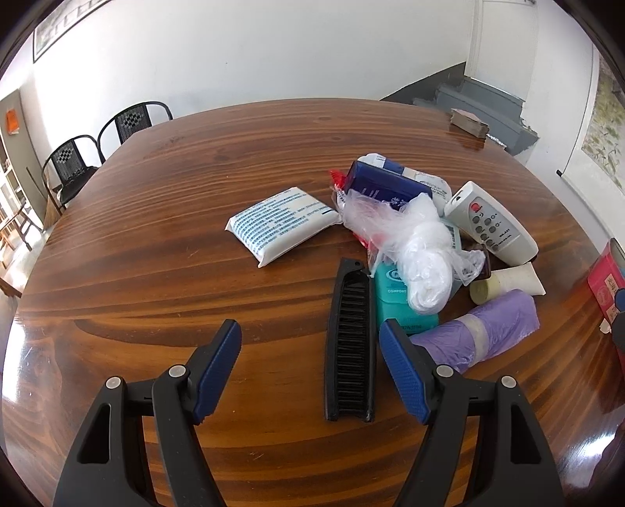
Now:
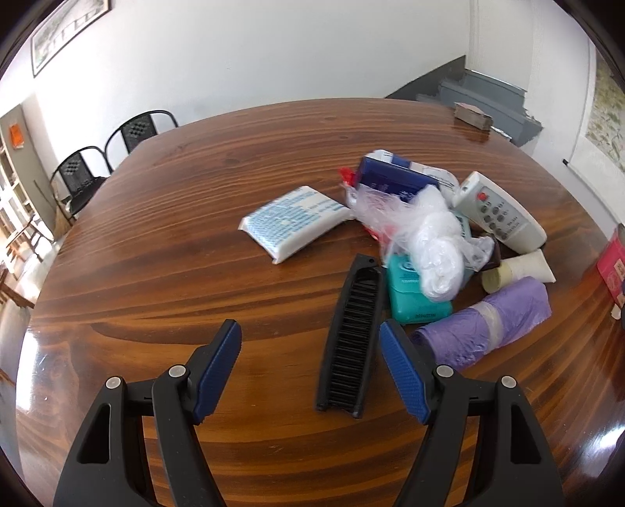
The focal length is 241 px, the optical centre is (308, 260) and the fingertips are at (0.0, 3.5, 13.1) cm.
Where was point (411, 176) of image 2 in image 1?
[403, 182]
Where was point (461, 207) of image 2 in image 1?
[452, 216]
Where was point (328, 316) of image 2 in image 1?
[313, 323]
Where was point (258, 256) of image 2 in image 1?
[242, 258]
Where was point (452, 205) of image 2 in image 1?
[444, 214]
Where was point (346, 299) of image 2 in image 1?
[338, 305]
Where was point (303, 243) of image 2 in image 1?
[289, 247]
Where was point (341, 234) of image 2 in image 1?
[328, 238]
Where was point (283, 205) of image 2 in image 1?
[270, 206]
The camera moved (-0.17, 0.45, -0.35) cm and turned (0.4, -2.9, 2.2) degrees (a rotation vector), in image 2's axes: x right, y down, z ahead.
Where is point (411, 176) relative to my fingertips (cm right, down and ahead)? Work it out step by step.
Match in image 1: (403, 182)
Lens distortion: too large to triangulate
Depth by eye ≈ 16.4 cm
Right of the camera ≈ 7.9 cm
Down from the camera ≈ -6.5 cm
Offset = (right, down, depth) − fingertips = (7.9, -6.5, 16.4) − (0.0, 3.5, 13.1) = (7.9, -10.0, 3.3) cm
Between the fingers? no
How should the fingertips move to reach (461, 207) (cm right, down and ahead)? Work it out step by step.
Match in image 1: (452, 216)
Lens distortion: too large to triangulate
Depth by eye ≈ 15.9 cm
Right of the camera ≈ 12.1 cm
Down from the camera ≈ -4.2 cm
Offset = (right, down, depth) − fingertips = (12.1, -4.2, 15.9) − (0.0, 3.5, 13.1) = (12.1, -7.7, 2.8) cm
Between the fingers? no
